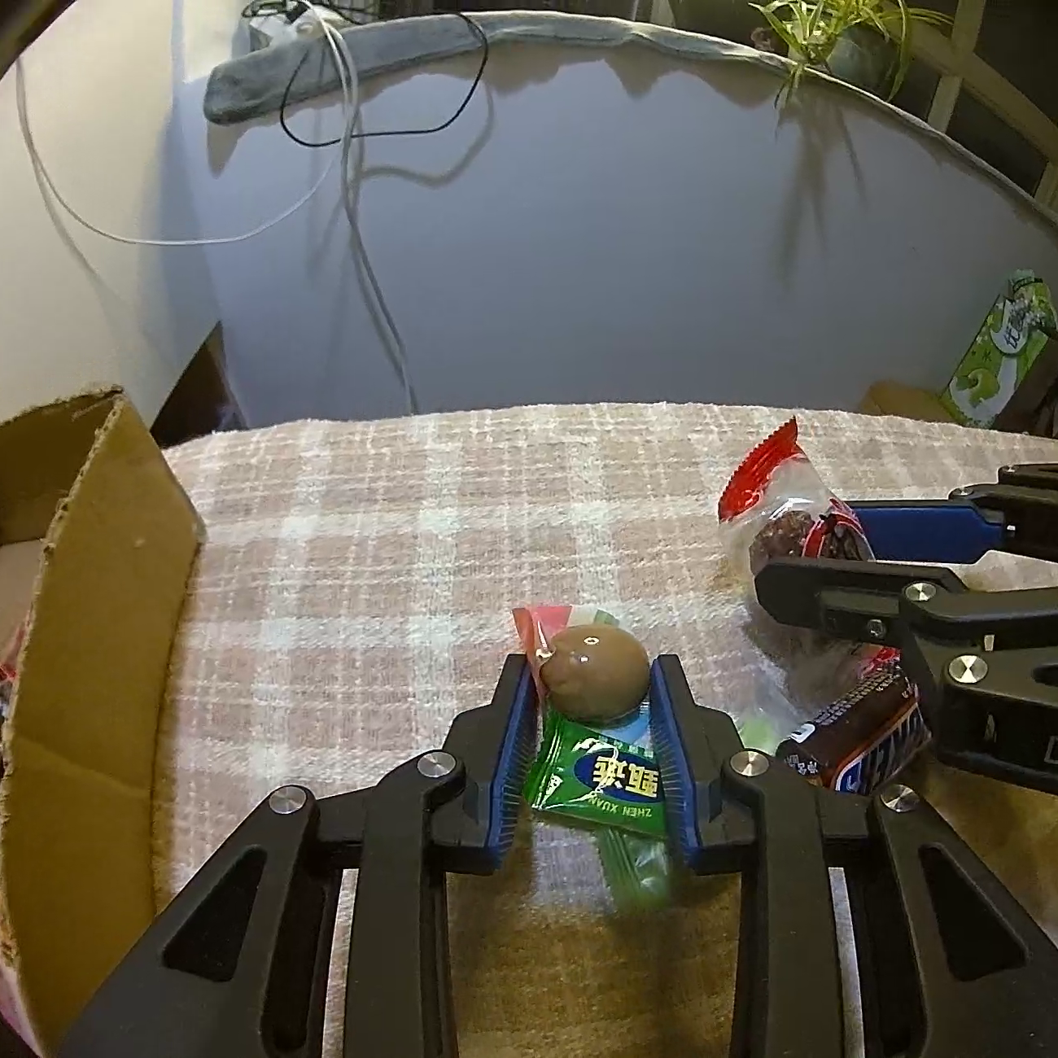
sensor-to-green carton distance (inches): 21.1
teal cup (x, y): not in this picture
width across the brown egg-shaped snack (inches): 1.0
pixel of the green candy packet: (x=602, y=781)
